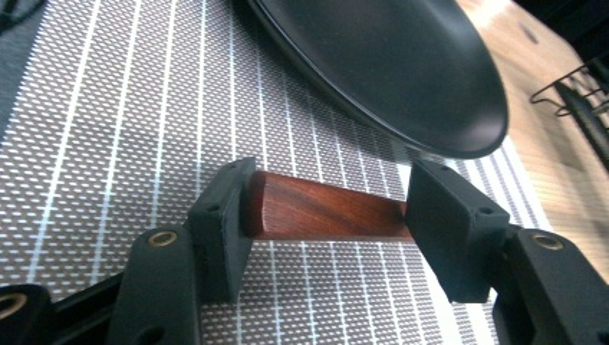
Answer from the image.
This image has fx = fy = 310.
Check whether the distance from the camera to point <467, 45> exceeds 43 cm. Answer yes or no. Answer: no
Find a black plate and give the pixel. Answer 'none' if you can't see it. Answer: <387, 65>
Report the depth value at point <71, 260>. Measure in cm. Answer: 8.0
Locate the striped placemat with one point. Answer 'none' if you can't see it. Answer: <107, 144>
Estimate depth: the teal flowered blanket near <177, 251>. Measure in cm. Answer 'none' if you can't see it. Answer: none
